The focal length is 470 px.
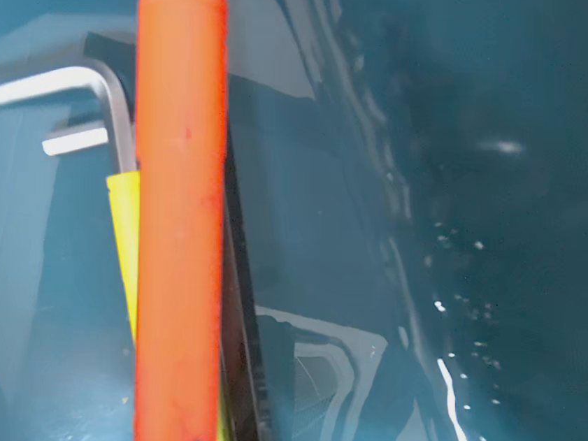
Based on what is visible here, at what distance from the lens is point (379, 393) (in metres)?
0.126

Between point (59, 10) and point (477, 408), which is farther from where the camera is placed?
point (477, 408)

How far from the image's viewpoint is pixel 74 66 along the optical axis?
9.4 centimetres

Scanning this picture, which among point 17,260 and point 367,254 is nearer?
point 17,260

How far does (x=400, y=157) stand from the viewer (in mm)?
113

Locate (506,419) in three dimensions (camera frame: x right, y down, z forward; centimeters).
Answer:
(4.4, 4.0, 11.4)

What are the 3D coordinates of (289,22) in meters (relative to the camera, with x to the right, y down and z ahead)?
(-0.002, -0.039, 0.107)

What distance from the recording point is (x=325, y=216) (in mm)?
118

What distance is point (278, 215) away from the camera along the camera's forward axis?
0.378ft

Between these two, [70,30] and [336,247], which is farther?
[336,247]

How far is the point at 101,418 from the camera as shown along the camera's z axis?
0.367 ft

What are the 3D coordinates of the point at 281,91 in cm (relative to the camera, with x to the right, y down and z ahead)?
(-0.4, -2.6, 11.0)

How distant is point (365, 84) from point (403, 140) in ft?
0.045

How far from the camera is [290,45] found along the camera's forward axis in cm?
10.8

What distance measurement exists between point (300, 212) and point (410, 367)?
4.5 centimetres

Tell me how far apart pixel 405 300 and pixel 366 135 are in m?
0.038

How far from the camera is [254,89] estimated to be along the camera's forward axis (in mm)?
108

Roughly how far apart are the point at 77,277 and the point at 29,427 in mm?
41

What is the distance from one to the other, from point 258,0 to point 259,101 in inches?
0.76

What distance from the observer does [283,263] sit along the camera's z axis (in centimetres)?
11.7

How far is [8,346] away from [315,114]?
91 millimetres
